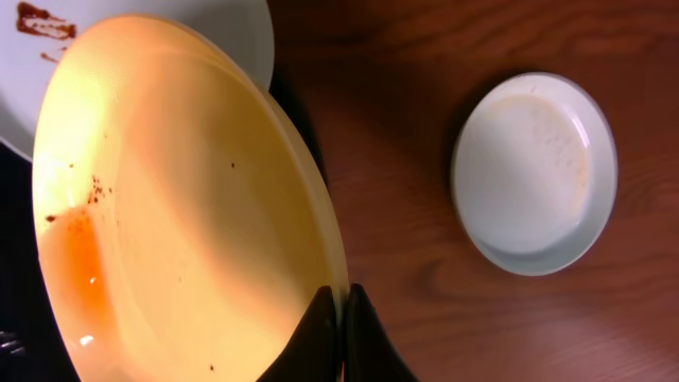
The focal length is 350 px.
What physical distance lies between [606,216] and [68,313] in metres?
0.451

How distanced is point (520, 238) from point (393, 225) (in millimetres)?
137

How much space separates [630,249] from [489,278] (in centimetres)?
18.9

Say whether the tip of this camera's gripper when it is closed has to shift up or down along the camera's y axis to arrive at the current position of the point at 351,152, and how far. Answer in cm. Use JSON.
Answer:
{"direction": "up", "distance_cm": 6.6}

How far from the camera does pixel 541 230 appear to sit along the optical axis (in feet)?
1.129

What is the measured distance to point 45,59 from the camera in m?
0.223

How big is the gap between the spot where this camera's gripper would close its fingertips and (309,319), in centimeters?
2.2

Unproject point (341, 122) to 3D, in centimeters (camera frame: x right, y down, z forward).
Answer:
(0.4, -5.6, 28.8)

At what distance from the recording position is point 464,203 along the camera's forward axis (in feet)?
1.047

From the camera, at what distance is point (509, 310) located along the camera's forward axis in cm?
33.7

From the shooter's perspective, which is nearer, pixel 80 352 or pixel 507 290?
pixel 80 352

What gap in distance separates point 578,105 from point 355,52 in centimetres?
23.6

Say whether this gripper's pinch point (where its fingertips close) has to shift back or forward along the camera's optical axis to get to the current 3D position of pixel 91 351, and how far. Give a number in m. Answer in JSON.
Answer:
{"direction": "forward", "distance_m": 0.062}

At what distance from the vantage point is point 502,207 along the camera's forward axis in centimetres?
33.1

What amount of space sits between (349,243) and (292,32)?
17.9 cm

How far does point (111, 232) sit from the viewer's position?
0.156 metres

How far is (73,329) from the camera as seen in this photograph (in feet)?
0.515

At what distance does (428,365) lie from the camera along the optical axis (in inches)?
12.35

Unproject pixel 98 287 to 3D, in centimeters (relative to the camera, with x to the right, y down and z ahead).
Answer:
(-11.1, 4.5, 15.9)

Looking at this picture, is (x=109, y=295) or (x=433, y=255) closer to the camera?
(x=109, y=295)

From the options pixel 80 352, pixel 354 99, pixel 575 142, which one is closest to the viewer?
pixel 80 352

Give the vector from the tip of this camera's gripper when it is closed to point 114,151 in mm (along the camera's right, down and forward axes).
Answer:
(-96, -52, 54)

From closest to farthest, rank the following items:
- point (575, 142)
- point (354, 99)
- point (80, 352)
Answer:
point (80, 352)
point (354, 99)
point (575, 142)

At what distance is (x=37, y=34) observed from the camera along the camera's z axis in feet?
0.723

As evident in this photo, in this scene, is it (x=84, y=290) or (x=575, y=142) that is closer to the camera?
(x=84, y=290)

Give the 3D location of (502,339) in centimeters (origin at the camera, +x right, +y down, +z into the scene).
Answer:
(16.3, 14.7, 33.6)

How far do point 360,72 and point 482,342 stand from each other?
0.277 meters
